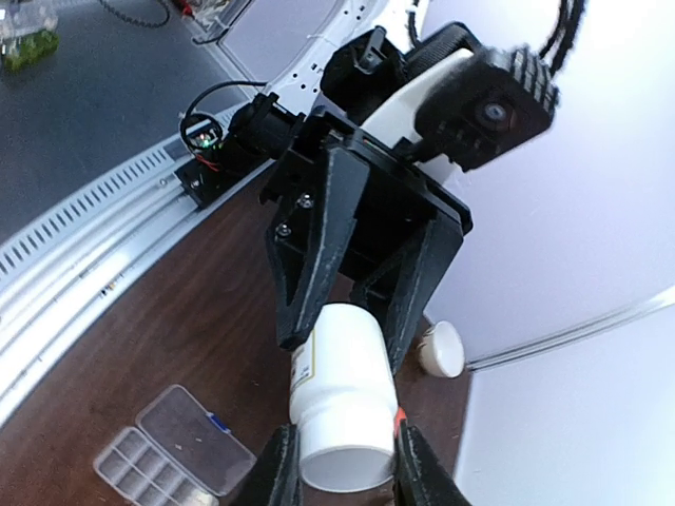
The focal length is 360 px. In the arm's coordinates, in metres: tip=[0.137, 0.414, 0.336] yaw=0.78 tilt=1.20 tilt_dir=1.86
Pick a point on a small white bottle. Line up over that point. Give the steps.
Small white bottle: pixel (343, 392)
Going straight down, the gripper lands at: (348, 441)
Error right in the picture ≈ -0.006 m
Error up in the picture ≈ 0.013 m
Picture right, in the arm's axes = (cos(yaw), sin(yaw)) = (cos(0.78), sin(0.78)) = (0.711, 0.703)
Picture up, in the arm's axes = (-sin(yaw), cos(yaw)) = (-0.703, 0.711)
Move = error right × picture right + error up × picture up = -0.006 × (0.711, 0.703) + 0.013 × (-0.703, 0.711) = (-0.013, 0.005) m
Target = tip + move = (0.137, 0.414) + (-0.013, 0.005) = (0.124, 0.419) m
Distance to move = √((-0.013)² + 0.005²) = 0.014 m
Lined up before the move (within 0.02 m)? 0.014 < 0.02, so yes
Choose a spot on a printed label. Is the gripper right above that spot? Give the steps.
Printed label: pixel (303, 355)
Going straight down, the gripper lands at: (348, 441)
Error right in the picture ≈ -0.005 m
Error up in the picture ≈ 0.028 m
Picture right, in the arm's axes = (cos(yaw), sin(yaw)) = (cos(0.78), sin(0.78)) = (0.711, 0.703)
Picture up, in the arm's axes = (-sin(yaw), cos(yaw)) = (-0.703, 0.711)
Move = error right × picture right + error up × picture up = -0.005 × (0.711, 0.703) + 0.028 × (-0.703, 0.711) = (-0.023, 0.016) m
Target = tip + move = (0.137, 0.414) + (-0.023, 0.016) = (0.114, 0.430) m
Distance to move = √((-0.023)² + 0.016²) = 0.028 m
Lined up (within 0.02 m)? 0.028 ≥ 0.02, so no
